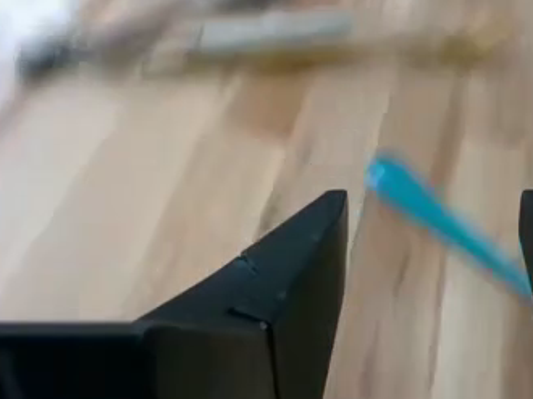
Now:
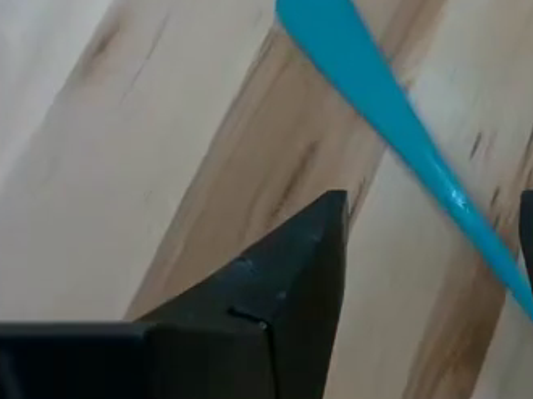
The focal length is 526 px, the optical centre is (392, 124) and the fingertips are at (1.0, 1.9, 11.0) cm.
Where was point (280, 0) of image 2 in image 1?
[366, 177]
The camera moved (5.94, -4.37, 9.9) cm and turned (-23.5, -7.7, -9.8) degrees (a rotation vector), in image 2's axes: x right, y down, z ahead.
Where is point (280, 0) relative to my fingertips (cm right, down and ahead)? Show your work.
Same point in image 1: (366, 177)
Lens distortion: small
With the camera's turn undone = (366, 177) rotated by (23.5, 7.7, 9.8) degrees = (448, -43)
Shift in x = 448 − 280 = 168 px
Pixels from centre = 448 − 392 = 56 px
Depth = (focal length × move right − pixels from centre × move ahead) ÷ shift = (526 × 5.94 − 56 × 9.9) ÷ 168 = (3124.44 − 554.4) ÷ 168 = 2570.04 ÷ 168 = 15.3 cm
Right of the camera = (x − centre x) × depth ÷ focal length = (280 − 392) × 15.3 ÷ 526 = -3.3 cm
Down from the camera = (y − centre y) × depth ÷ focal length = (0 − 124) × 15.3 ÷ 526 = -3.6 cm
Offset = (right, down, depth) − fingertips = (-3.3, -3.6, 15.3) − (1.0, 1.9, 11.0) = (-4.3, -5.5, 4.3) cm
Between the fingers? no
